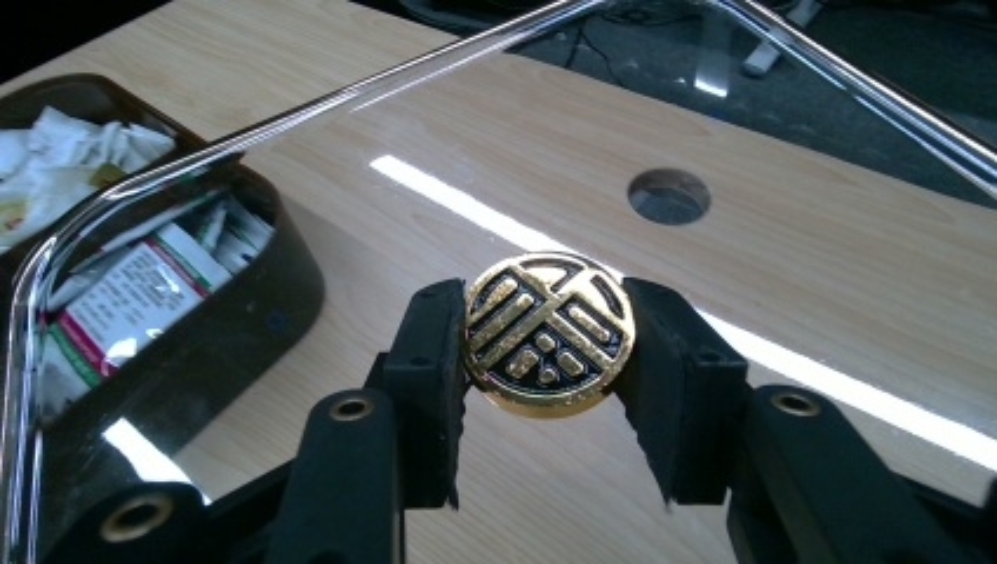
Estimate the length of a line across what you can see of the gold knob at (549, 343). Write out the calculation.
Real size ≈ 3.2 cm
Endpoints: (549, 252), (549, 417)
Size in the image = 417 − 252 = 165 px
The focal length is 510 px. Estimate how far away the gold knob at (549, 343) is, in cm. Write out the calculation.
Distance = focal length × real size ÷ size in the image = 510 × 3.2 ÷ 165 = 9.9 cm
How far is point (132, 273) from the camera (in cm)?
23.6
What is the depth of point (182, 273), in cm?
23.3
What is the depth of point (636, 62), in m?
1.437
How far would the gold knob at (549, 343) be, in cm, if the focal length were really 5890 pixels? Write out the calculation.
Distance = focal length × real size ÷ size in the image = 5890 × 3.2 ÷ 165 = 114.2 cm
